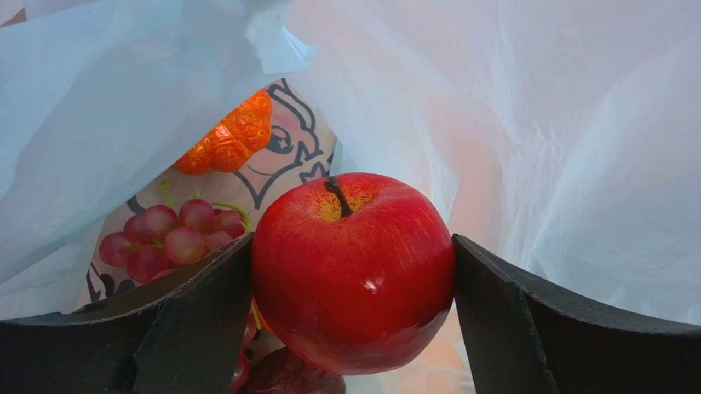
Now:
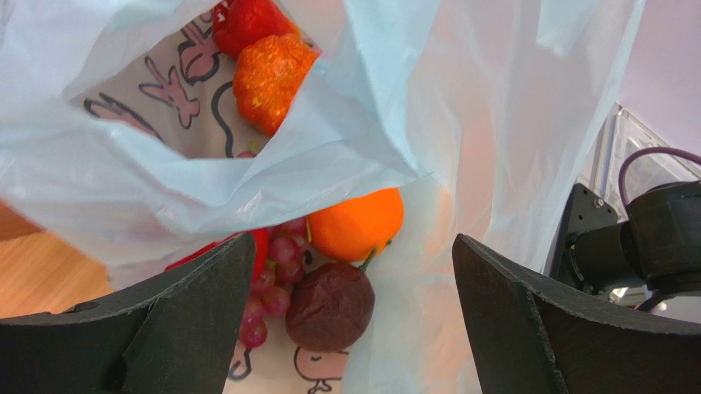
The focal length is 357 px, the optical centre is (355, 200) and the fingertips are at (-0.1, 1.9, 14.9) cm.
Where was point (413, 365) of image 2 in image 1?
out of view
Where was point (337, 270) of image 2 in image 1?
[293, 365]
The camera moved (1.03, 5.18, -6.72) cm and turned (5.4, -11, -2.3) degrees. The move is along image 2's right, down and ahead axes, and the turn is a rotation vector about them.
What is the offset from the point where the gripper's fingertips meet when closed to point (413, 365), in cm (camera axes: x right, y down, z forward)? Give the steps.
Same point in image 1: out of view, so can't triangulate
Depth ≈ 28.7 cm
Right of the camera = (x - centre x) × depth / focal length = (413 - 355) × 28.7 / 357 = 4.7 cm
Down from the camera = (y - centre y) × depth / focal length = (365 - 200) × 28.7 / 357 = 13.3 cm
Offset = (right, down, depth) - fingertips = (4.7, 13.3, 28.7) - (-0.1, 1.9, 14.9) = (4.8, 11.4, 13.8) cm
Between the fingers? no
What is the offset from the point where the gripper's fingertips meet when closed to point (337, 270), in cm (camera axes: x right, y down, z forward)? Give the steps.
Same point in image 1: (293, 365)
Lens distortion: small
With the camera's turn undone = (293, 365) rotated by (-5.4, 11, 2.3) degrees = (353, 403)
Disparity in y = 403 - 270 = 133 px
Pixels from centre = 403 - 200 = 203 px
Depth = (focal length × move down - pixels from centre × move ahead) / disparity = (357 × 5.18 - 203 × (-6.72)) / 133 = (1849.26 - (-1364.16)) / 133 = 3213.42 / 133 = 24.2 cm
Right of the camera = (x - centre x) × depth / focal length = (337 - 355) × 24.2 / 357 = -1.2 cm
Down from the camera = (y - centre y) × depth / focal length = (270 - 200) × 24.2 / 357 = 4.7 cm
Offset = (right, down, depth) - fingertips = (-1.2, 4.7, 24.2) - (-0.1, 1.9, 14.9) = (-1.1, 2.8, 9.3) cm
Between the fingers? no
